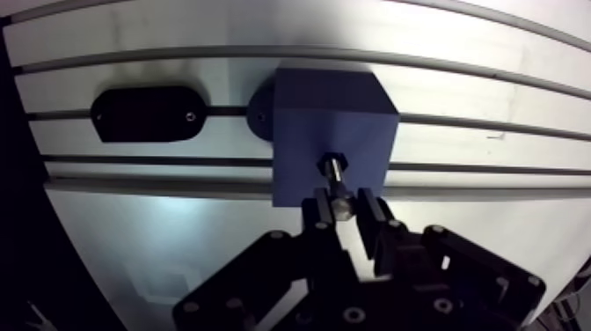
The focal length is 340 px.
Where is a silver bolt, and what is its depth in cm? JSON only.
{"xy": [353, 314], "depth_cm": 8.0}
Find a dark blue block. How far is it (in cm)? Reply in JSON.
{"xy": [335, 116], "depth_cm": 19.1}
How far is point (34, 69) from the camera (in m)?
0.24
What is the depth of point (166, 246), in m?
0.35
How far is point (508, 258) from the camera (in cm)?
36.9
